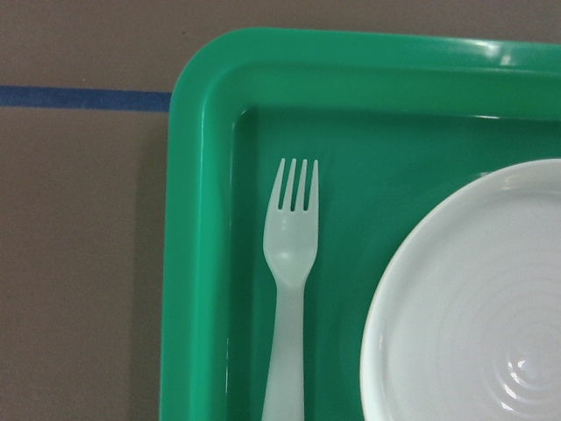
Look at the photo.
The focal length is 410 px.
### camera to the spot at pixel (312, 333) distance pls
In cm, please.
Relative to the camera, the spot at pixel (312, 333) sits at a depth of 20.2 centimeters.

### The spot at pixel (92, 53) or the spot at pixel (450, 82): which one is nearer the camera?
Of the spot at pixel (450, 82) and the spot at pixel (92, 53), the one nearer the lens is the spot at pixel (450, 82).

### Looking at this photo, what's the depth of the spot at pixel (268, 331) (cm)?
Along the camera's viewing axis, the spot at pixel (268, 331) is 20.1 centimeters out.

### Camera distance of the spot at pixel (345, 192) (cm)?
By my estimate, the spot at pixel (345, 192) is 20.4 centimeters from the camera.

